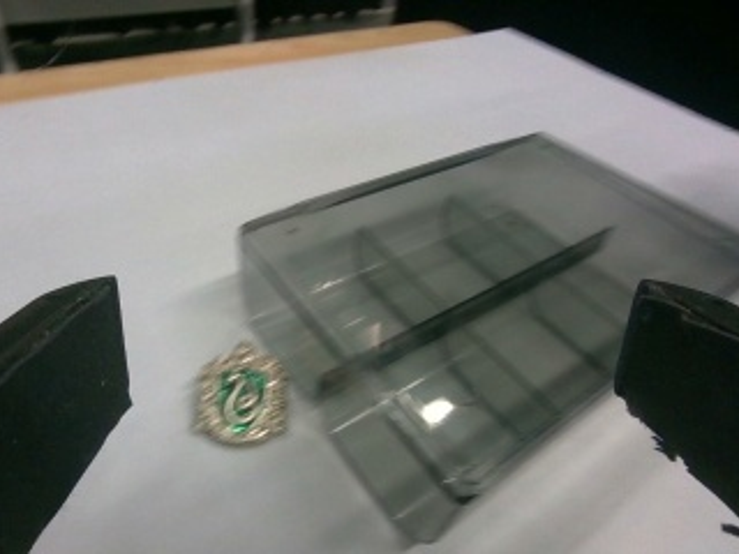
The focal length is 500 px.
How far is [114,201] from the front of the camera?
0.259m

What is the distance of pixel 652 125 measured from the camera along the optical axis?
44.3cm

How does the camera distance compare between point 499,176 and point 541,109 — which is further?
point 541,109

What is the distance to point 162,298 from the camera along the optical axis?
0.217 metres

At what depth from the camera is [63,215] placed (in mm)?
245

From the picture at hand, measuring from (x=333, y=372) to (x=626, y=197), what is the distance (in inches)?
7.05

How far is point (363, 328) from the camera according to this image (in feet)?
0.729

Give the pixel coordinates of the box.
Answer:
[493,312]

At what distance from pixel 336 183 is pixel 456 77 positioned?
21.9cm

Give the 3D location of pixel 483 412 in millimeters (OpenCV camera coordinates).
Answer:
(45, 53, 202)

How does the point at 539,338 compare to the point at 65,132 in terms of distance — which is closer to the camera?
the point at 539,338

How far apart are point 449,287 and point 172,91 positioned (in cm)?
25.8

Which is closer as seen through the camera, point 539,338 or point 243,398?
point 243,398

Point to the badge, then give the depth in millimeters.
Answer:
(241, 393), 180 millimeters

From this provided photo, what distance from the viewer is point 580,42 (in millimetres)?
974

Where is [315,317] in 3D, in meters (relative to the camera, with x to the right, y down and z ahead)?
(-0.018, 0.013, 0.162)

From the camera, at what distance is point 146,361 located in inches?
7.59

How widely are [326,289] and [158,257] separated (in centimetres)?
8.3

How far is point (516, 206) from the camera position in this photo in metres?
0.308
